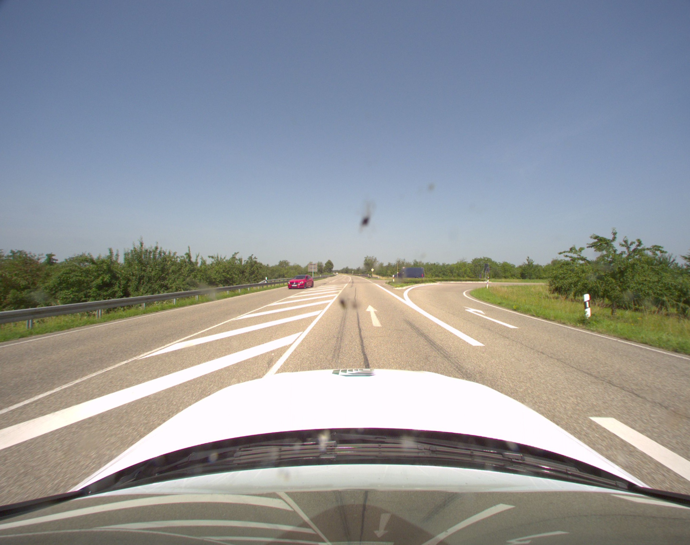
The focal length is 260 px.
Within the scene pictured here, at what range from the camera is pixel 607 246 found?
636 inches

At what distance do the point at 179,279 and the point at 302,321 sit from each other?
57.2ft

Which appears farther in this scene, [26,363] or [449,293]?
[449,293]

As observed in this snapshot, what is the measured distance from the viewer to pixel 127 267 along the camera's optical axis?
18.3 m

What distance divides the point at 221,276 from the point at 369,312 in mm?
19552

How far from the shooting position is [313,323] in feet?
26.6

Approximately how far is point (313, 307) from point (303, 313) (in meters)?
1.64

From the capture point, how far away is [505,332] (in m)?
6.83

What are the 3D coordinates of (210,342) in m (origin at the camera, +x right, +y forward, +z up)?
(-3.19, 5.93, -1.62)

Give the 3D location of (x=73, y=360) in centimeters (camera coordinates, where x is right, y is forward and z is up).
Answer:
(-514, 480, -164)

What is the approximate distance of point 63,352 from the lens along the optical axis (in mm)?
5390

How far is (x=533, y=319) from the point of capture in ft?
30.5

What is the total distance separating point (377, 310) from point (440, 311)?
254 centimetres

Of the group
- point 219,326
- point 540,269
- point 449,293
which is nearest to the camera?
point 219,326

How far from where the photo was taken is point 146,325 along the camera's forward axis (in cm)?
822

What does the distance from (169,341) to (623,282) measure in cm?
2186

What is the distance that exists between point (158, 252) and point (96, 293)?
4735 mm

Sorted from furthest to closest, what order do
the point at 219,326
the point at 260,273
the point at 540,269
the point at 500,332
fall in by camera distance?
the point at 540,269
the point at 260,273
the point at 219,326
the point at 500,332

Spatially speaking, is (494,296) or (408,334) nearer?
(408,334)

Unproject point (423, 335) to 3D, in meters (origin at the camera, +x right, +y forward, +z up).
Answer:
(1.88, 6.55, -1.62)

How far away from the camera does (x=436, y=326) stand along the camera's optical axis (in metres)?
7.46

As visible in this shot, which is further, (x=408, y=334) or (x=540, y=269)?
(x=540, y=269)

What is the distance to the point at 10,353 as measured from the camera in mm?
5380
